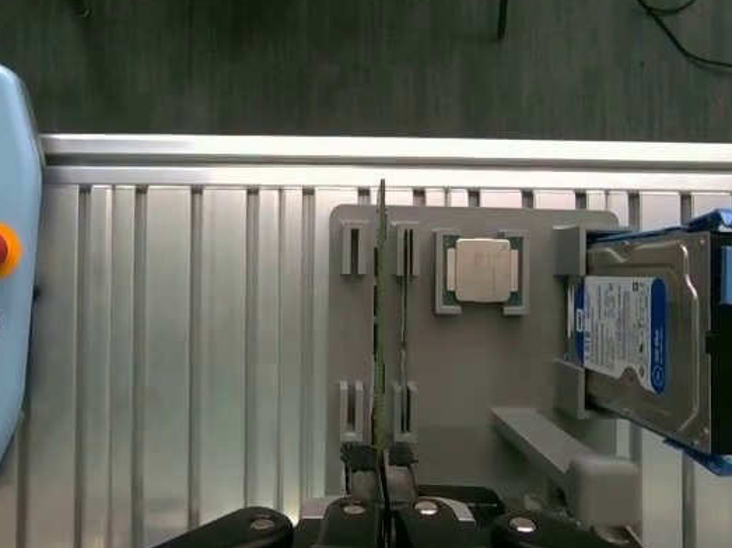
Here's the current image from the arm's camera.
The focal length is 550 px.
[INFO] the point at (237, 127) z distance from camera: 122 centimeters.
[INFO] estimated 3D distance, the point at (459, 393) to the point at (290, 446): 13 centimeters.
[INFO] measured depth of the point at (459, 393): 39 centimeters.
